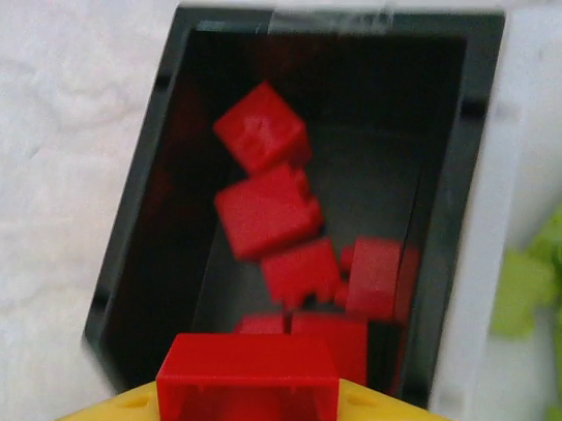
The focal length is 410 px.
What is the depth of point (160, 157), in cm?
16.4
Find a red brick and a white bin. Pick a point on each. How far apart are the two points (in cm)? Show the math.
Red brick: at (248, 409), depth ≈ 6.8 cm
White bin: at (479, 310), depth ≈ 11.8 cm
Difference in the image plane ≈ 6.9 cm
Depth difference = 11.8 - 6.8 = 5.0 cm
Distance = √(difference in the image plane² + depth difference²) = √(6.9² + 5.0²) = 8.5 cm
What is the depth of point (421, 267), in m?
0.124
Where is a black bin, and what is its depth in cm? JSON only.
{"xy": [138, 259], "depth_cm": 16.4}
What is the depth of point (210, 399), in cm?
7.0
